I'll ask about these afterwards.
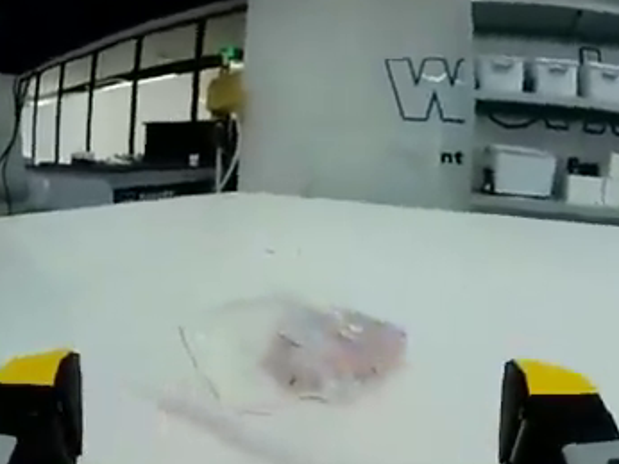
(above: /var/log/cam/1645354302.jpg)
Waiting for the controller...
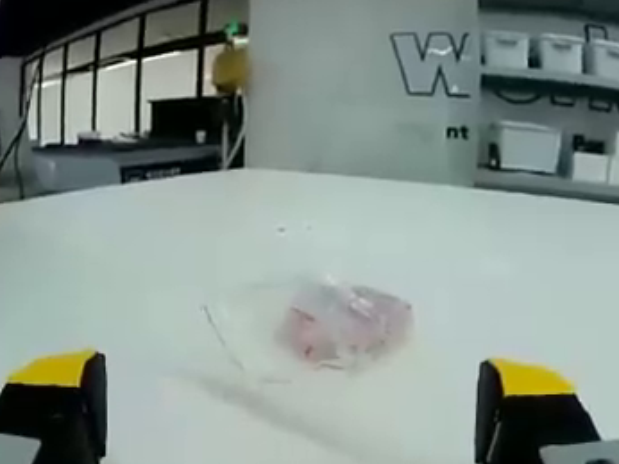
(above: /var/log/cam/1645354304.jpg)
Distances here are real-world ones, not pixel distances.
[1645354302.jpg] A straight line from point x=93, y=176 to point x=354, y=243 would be 2.08 m long.
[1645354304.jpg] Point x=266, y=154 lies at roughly 3.15 m from the camera.
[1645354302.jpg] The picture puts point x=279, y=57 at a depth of 2.92 m.
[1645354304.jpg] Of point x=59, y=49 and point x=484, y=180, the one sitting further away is point x=59, y=49.
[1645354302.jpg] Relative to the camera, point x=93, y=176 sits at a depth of 2.05 m.
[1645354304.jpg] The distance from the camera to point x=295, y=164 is 3.09 m.
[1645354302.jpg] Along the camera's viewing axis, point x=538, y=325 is 0.26 m out.
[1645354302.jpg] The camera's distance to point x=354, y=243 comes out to 0.55 m.
